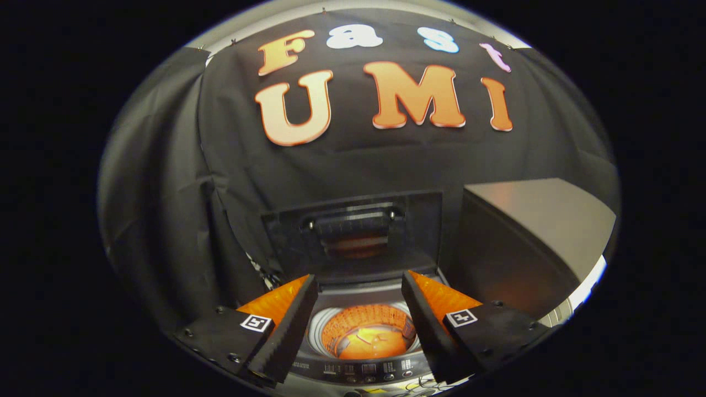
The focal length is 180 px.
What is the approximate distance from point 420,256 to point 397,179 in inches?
15.19

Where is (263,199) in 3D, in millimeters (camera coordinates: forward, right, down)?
(755, -432, -35)

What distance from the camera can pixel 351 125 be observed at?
57.2cm

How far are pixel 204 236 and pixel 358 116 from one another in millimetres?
825

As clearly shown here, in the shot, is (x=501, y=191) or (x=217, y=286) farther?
(x=217, y=286)

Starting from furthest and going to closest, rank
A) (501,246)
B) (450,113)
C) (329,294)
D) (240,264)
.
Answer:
(240,264) → (450,113) → (329,294) → (501,246)

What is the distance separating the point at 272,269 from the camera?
85.3cm

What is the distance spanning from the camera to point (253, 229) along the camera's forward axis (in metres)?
0.771

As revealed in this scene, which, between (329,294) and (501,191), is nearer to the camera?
(501,191)

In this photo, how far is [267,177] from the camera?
2.280 feet

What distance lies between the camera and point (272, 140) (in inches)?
24.21

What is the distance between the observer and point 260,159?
66.1 centimetres

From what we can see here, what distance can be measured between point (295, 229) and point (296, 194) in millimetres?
425

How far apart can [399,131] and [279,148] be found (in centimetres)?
45.5

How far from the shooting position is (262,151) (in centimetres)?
64.6

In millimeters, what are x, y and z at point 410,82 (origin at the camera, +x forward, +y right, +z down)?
(482, 190, -507)

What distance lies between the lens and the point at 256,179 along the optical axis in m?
0.704

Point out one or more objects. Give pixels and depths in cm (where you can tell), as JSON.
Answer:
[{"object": "lid", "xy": [353, 237], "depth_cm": 33.1}, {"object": "dull grey-brown box", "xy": [529, 231]}, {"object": "black cloth wall", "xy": [353, 160], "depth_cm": 62.8}, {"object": "dark control panel", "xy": [368, 368]}]
